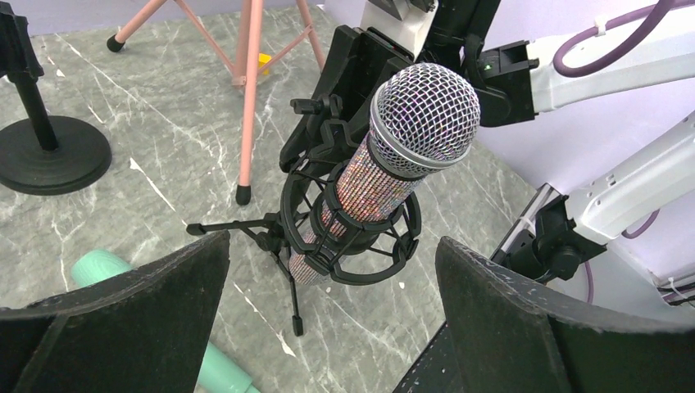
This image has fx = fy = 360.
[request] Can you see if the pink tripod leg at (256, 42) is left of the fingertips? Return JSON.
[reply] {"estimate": true}
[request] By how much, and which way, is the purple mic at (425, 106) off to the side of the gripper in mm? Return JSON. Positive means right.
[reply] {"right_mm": 39}
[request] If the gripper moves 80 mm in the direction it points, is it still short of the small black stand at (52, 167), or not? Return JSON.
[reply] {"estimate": true}
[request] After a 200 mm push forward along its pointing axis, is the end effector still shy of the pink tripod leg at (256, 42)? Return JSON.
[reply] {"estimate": true}
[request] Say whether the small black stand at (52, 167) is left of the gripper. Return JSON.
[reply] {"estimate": true}
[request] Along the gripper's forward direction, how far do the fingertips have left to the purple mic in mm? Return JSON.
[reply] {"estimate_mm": 46}
